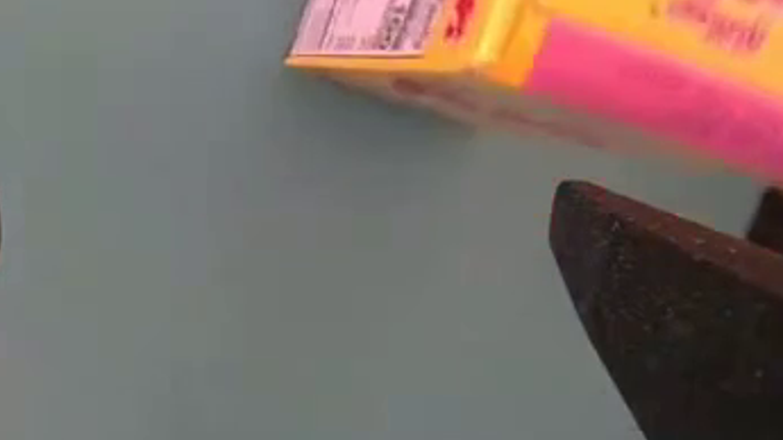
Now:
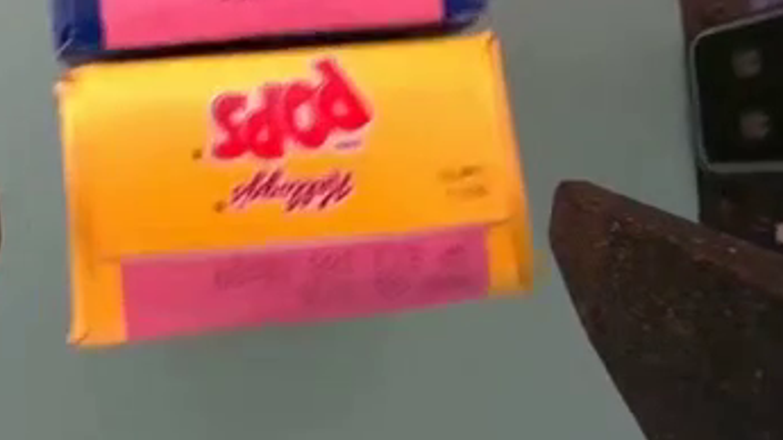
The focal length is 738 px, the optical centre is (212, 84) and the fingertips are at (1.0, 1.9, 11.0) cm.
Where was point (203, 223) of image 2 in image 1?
[632, 16]
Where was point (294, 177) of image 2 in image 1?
[722, 12]
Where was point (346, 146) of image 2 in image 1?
[772, 8]
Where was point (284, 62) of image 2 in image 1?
out of view
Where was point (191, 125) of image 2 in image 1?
out of view
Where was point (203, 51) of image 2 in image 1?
out of view
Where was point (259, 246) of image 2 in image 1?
[668, 56]
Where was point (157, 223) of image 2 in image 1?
out of view
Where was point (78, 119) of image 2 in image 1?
out of view
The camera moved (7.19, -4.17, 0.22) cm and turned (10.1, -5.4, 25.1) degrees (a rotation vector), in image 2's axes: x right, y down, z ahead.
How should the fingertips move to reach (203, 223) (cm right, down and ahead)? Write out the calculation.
Match in image 1: (632, 16)
Lens distortion: small
Corrected for the turn = (632, 16) rotated by (-10.1, 5.4, -25.1) degrees = (672, -51)
Parallax in x = 672 - 203 = 469 px
Pixels from centre = 672 - 212 = 460 px
Depth = (focal length * move right - pixels from centre * move ahead) / parallax = (738 * 7.19 - 460 * 0.22) / 469 = (5306.22 - 101.2) / 469 = 5205.02 / 469 = 11.1 cm
Right of the camera = (x - centre x) * depth / focal length = (203 - 212) * 11.1 / 738 = -0.1 cm
Down from the camera = (y - centre y) * depth / focal length = (223 - 84) * 11.1 / 738 = 2.1 cm
Offset = (right, down, depth) - fingertips = (-0.1, 2.1, 11.1) - (1.0, 1.9, 11.0) = (-1.1, 0.2, 0.1) cm
Between the fingers? yes
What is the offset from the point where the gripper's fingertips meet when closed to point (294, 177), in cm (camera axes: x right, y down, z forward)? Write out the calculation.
Match in image 1: (722, 12)
Lens distortion: small
Corrected for the turn = (722, 12) rotated by (-10.1, 5.4, -25.1) degrees = (757, -96)
Parallax in x = 757 - 294 = 463 px
Pixels from centre = 757 - 212 = 545 px
Depth = (focal length * move right - pixels from centre * move ahead) / parallax = (738 * 7.19 - 545 * 0.22) / 463 = (5306.22 - 119.9) / 463 = 5186.32 / 463 = 11.2 cm
Right of the camera = (x - centre x) * depth / focal length = (294 - 212) * 11.2 / 738 = 1.2 cm
Down from the camera = (y - centre y) * depth / focal length = (177 - 84) * 11.2 / 738 = 1.4 cm
Offset = (right, down, depth) - fingertips = (1.2, 1.4, 11.2) - (1.0, 1.9, 11.0) = (0.2, -0.5, 0.2) cm
Between the fingers? yes
